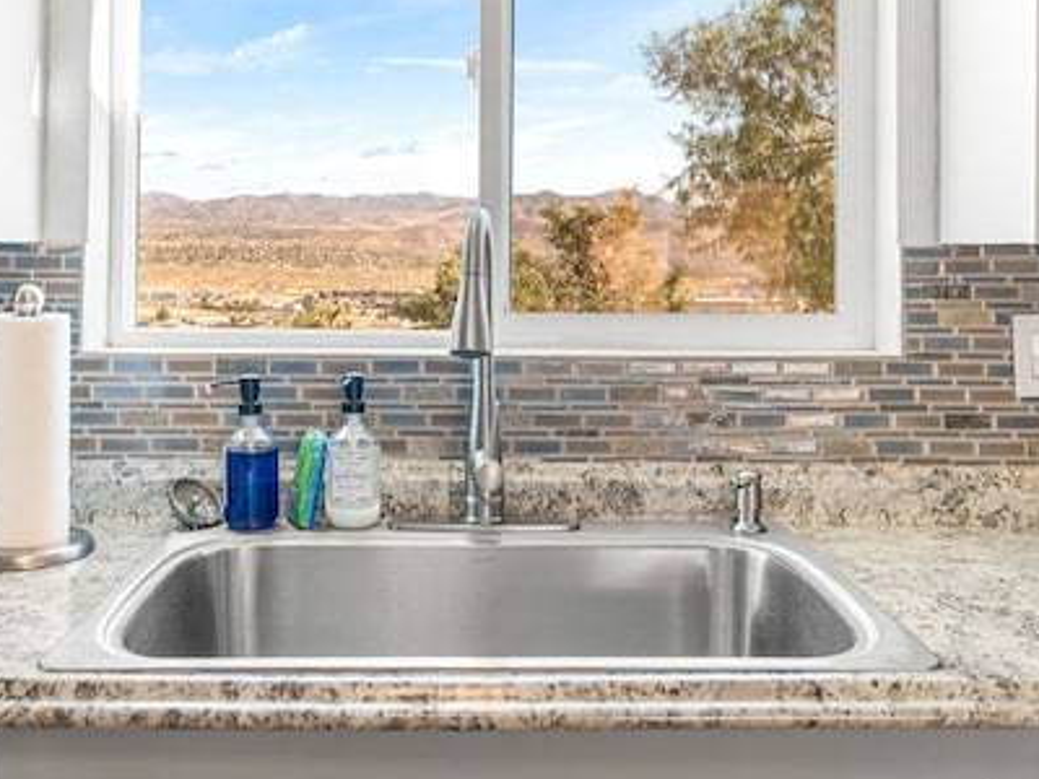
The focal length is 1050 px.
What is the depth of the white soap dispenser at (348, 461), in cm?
146.2
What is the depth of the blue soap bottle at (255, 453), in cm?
143.8
